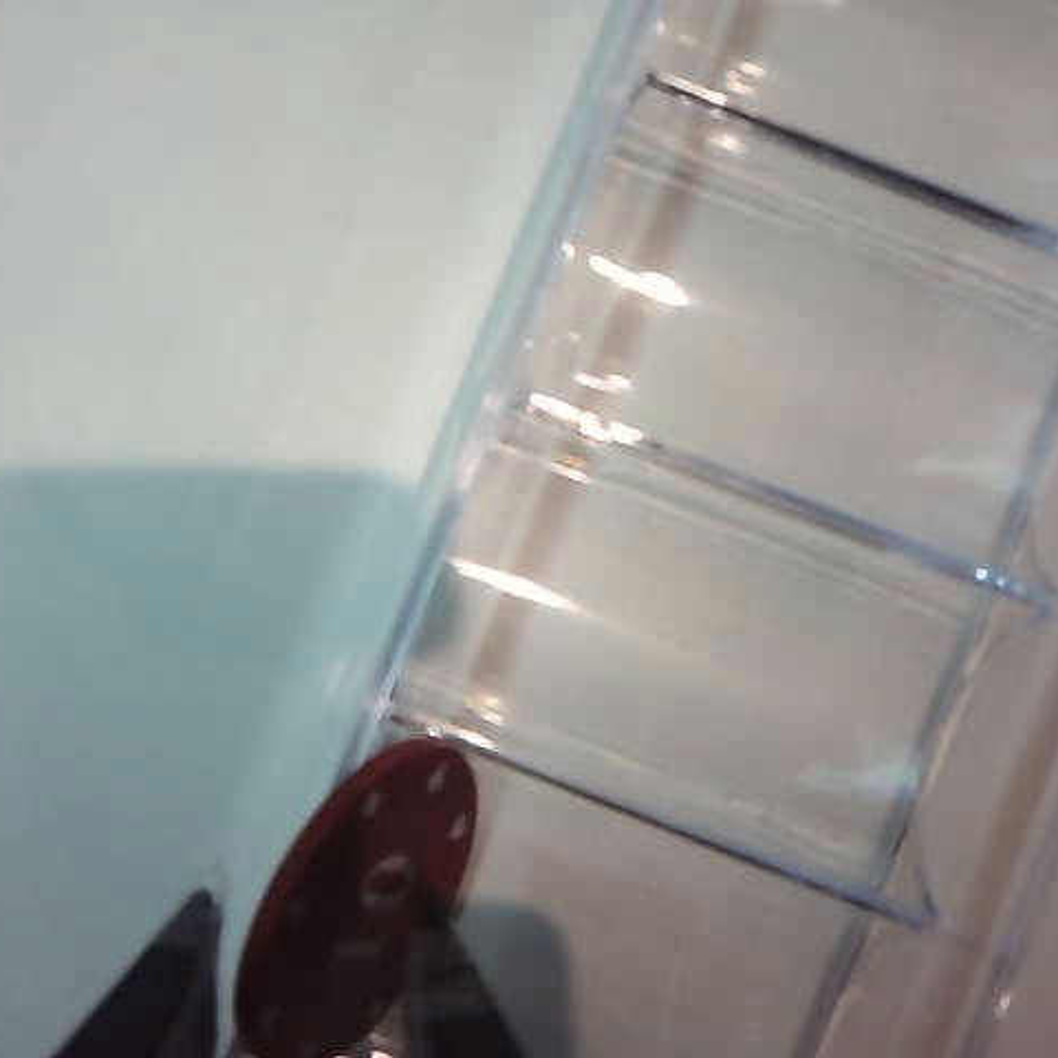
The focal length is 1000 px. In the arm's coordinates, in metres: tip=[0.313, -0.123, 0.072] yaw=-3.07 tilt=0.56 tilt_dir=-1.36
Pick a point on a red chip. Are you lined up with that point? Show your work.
Red chip: at (380, 858)
Where the gripper would land: (316, 925)
Gap right in the picture ≈ 0.005 m
Gap up in the picture ≈ 0.006 m
Picture right, in the arm's axes = (cos(yaw), sin(yaw)) = (cos(-3.07), sin(-3.07)) = (-0.997, -0.072)
Picture up, in the arm's axes = (-sin(yaw), cos(yaw)) = (0.072, -0.997)
Move = gap right × picture right + gap up × picture up = 0.005 × (-0.997, -0.072) + 0.006 × (0.072, -0.997) = (-0.005, -0.006) m
New position = tip + move = (0.313, -0.123) + (-0.005, -0.006) = (0.308, -0.129) m
Distance to move = √((-0.005)² + (-0.006)²) = 0.008 m
Lined up (within 0.02 m)? 0.008 < 0.02, so yes
